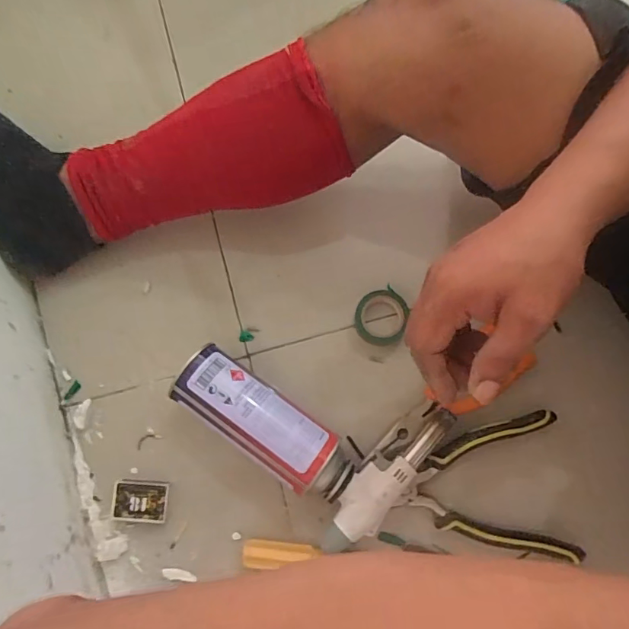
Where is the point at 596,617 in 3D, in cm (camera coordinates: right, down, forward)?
(11.7, 12.6, 19.6)

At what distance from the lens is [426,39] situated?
0.338 m

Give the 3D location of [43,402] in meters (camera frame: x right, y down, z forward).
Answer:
(-0.265, 0.086, 0.463)

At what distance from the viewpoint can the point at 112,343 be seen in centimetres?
51.0

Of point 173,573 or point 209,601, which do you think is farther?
point 173,573

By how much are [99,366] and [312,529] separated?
27.9 cm

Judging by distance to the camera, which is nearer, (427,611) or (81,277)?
(427,611)

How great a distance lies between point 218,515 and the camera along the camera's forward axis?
0.474 m

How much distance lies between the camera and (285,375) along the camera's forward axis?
0.498 metres

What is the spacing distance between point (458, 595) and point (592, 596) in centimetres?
5.7

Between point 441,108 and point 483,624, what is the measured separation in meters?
0.334

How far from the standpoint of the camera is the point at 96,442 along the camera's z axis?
0.489m

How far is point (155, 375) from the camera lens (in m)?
0.501

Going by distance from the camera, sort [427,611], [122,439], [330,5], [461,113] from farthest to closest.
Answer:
1. [330,5]
2. [122,439]
3. [461,113]
4. [427,611]

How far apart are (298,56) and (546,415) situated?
0.392 metres

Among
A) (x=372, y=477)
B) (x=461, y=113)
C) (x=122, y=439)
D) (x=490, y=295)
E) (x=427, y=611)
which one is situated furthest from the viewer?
(x=122, y=439)

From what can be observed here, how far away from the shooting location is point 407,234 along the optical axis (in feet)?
1.726

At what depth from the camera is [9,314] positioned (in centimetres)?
45.8

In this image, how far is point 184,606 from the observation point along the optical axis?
225 mm

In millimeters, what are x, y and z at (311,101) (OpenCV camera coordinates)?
(-3, -172, 382)

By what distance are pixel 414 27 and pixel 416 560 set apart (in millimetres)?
346

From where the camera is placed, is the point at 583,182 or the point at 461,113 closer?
the point at 583,182

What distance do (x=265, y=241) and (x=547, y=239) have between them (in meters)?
0.306
